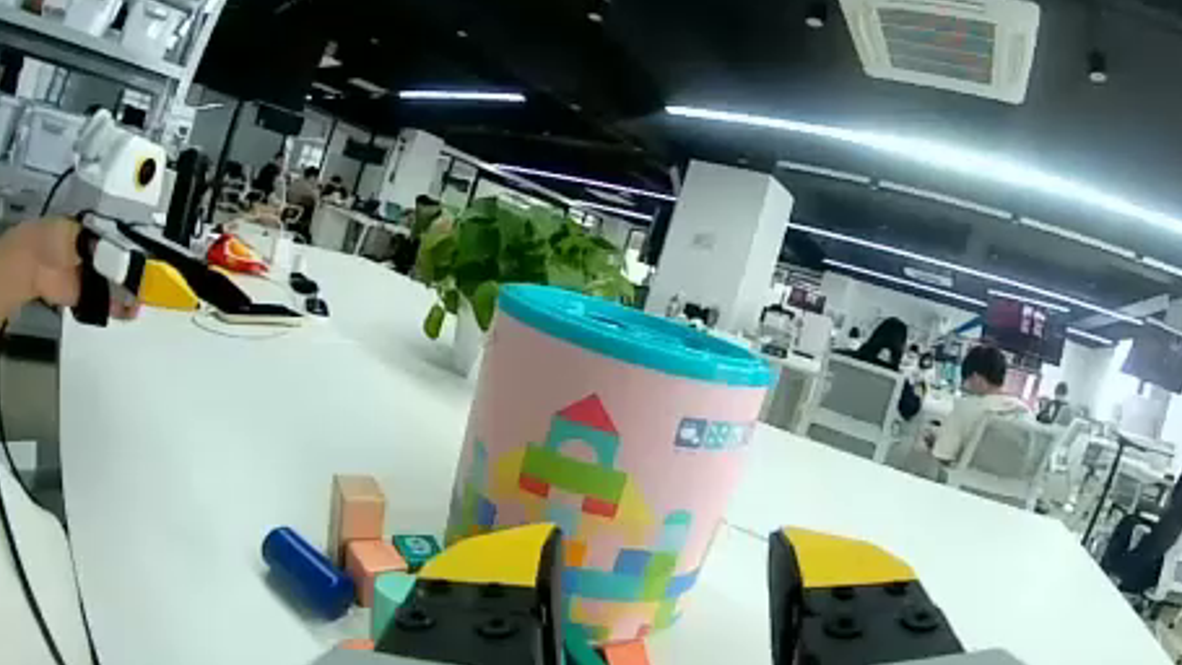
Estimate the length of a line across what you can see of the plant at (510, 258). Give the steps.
True size ≈ 31.0 cm
Edge pixels: (418, 277), (604, 239)
Size in the image = √((604 - 418)² + (277 - 239)²) = 190 px
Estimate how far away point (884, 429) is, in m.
2.514
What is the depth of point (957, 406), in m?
2.225
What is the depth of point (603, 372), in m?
0.294
